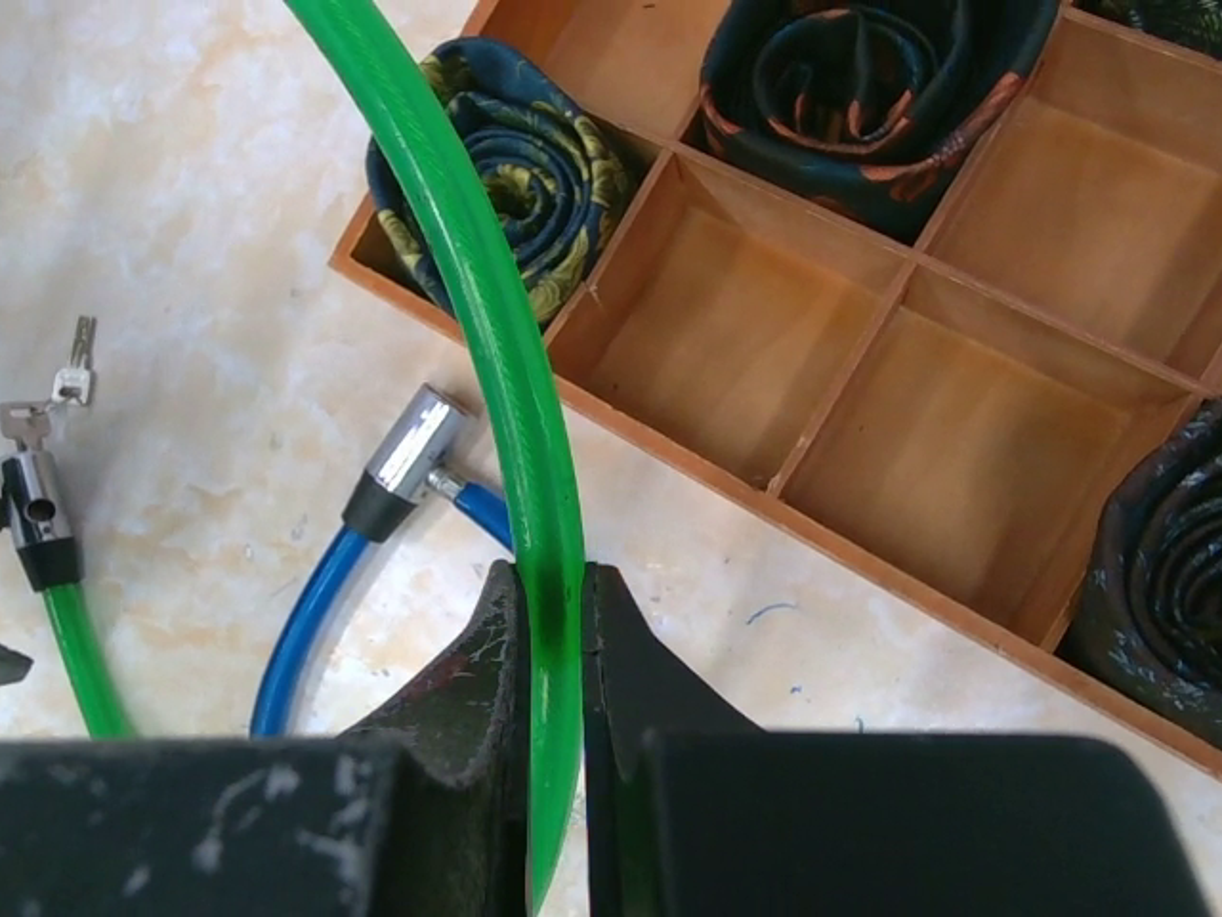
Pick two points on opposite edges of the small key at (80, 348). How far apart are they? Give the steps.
Physical span ≈ 4.0 cm
Endpoints: (69, 404), (87, 316)
Span in the image = √((87 - 69)² + (404 - 316)²) = 90 px
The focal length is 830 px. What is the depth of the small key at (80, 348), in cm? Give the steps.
Depth = focal length · physical span / span in the image = 830 · 4.0 / 90 = 36.9 cm
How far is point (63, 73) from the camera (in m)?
0.39
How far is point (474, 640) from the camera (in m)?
0.10
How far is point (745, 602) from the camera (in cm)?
29.0
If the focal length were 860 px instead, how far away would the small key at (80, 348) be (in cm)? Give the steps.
Depth = focal length · physical span / span in the image = 860 · 4.0 / 90 = 38.2 cm
